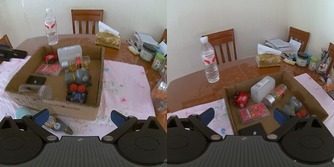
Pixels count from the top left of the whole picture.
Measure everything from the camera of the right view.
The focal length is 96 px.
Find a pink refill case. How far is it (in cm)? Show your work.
Location: (254, 113)
Endpoints: (240, 116), (267, 108)
Size in pixels = √((267 − 240)² + (116 − 108)²) = 28 px
Physical size ≈ 8.6 cm
Depth = focal length × physical size / size in pixels = 96 × 8.6 / 28 = 29.5 cm
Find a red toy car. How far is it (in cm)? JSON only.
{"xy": [241, 99], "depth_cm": 30.4}
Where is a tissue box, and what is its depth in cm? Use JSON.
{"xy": [269, 59], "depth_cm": 48.8}
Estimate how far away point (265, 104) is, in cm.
30.4
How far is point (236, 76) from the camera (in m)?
0.48
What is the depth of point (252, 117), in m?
0.27
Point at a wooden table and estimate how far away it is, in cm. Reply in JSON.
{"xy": [193, 87], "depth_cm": 43.8}
